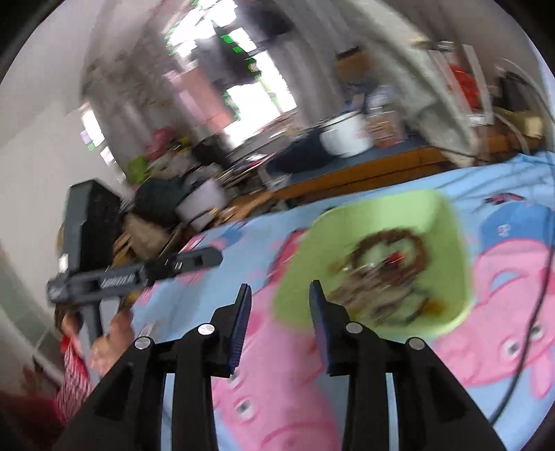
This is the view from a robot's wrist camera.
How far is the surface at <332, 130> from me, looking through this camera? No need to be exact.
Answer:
40 cm
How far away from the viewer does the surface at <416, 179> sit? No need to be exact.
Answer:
30 cm
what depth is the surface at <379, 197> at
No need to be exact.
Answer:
23 cm
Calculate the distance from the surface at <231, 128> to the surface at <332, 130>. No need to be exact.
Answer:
190 cm
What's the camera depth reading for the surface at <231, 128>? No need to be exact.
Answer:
197 cm
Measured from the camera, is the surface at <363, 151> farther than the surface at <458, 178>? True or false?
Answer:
true
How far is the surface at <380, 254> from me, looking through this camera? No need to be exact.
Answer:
22 cm
